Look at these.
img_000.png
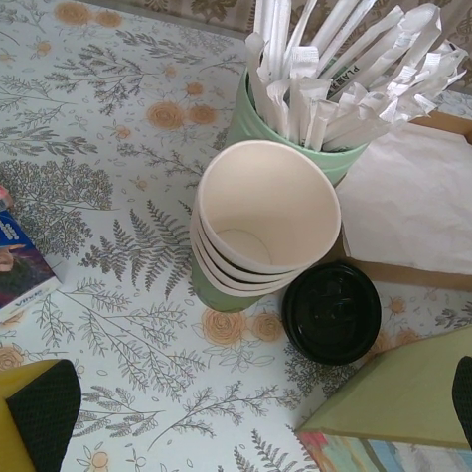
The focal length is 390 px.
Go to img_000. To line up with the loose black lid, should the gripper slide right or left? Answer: right
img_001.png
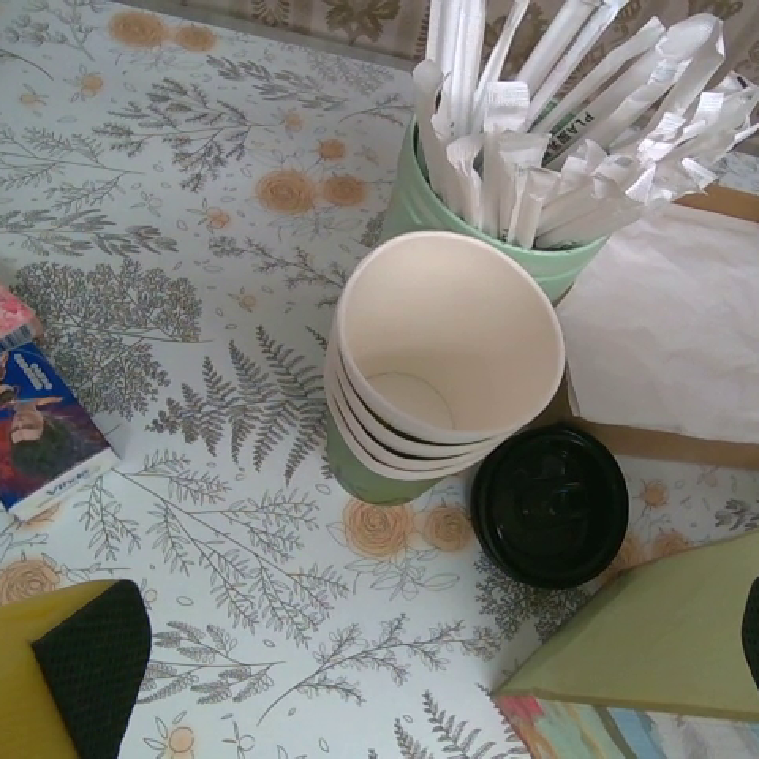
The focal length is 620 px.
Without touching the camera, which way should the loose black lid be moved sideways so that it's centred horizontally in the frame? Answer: left
